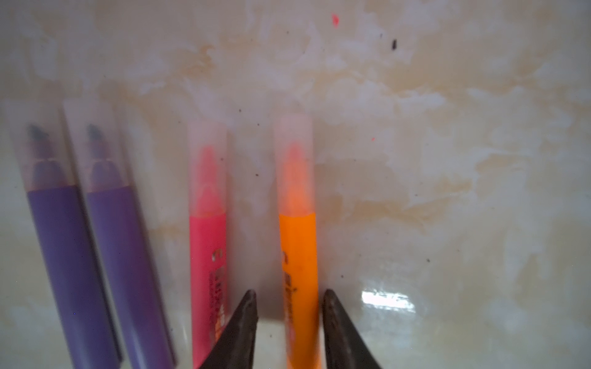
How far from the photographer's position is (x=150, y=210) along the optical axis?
0.098 meters

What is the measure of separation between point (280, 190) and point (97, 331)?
11.1 centimetres

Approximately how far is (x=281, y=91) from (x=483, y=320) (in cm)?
12.9

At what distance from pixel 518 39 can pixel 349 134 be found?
68 millimetres

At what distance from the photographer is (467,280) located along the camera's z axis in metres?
0.090

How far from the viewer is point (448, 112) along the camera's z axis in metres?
0.082

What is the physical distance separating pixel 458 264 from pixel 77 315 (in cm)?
17.3

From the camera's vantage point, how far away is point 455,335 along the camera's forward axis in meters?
0.094

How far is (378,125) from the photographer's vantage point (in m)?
0.085

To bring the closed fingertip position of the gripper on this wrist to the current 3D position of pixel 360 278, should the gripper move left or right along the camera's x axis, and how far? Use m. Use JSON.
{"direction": "right", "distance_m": 0.034}

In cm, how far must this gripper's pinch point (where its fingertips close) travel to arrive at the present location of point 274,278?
1.1

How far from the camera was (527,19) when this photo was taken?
0.247 feet

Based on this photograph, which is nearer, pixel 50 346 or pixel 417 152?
pixel 417 152

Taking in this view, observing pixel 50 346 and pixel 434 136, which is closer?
pixel 434 136

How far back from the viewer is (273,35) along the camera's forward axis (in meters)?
0.083

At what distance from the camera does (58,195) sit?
91 millimetres

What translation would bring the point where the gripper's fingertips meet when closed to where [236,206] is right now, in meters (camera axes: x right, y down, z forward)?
(-0.023, -0.041, 0.000)

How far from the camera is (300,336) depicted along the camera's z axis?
0.283ft

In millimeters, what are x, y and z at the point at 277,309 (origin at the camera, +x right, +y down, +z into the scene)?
(-5, 57, 100)

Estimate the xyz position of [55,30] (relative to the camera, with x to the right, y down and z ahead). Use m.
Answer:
(-0.102, -0.064, 0.091)

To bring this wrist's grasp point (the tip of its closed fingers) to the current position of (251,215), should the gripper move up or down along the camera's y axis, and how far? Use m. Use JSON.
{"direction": "up", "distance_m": 0.038}

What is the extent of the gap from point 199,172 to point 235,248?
37 millimetres

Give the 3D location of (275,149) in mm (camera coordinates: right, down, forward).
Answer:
(-5, -14, 89)
